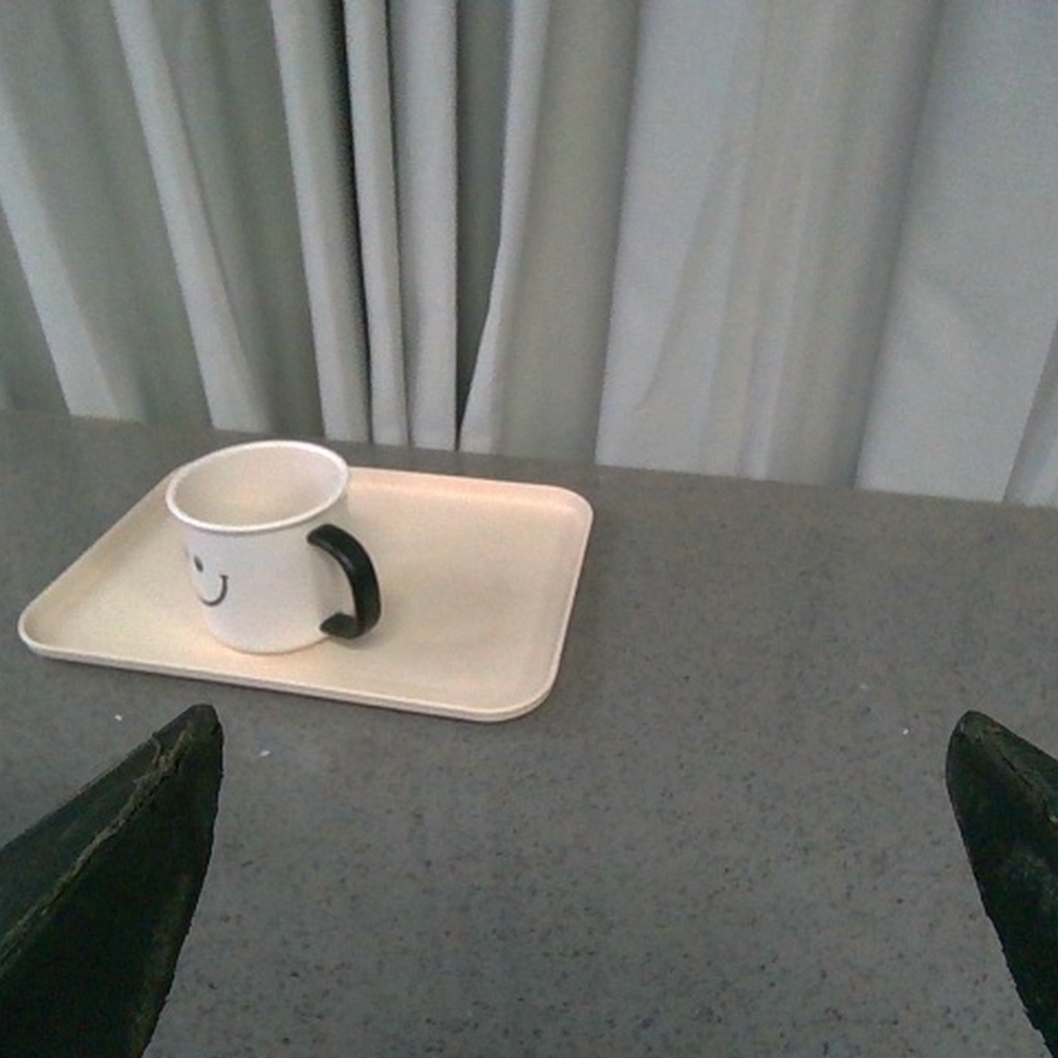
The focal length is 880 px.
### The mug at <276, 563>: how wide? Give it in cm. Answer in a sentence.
A grasp on the mug at <276, 563> requires a jaw opening of about 8.4 cm.

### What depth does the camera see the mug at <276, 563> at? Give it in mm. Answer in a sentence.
The mug at <276, 563> sits 438 mm from the camera.

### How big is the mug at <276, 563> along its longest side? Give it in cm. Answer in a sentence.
From one end to the other, the mug at <276, 563> is roughly 12.3 cm.

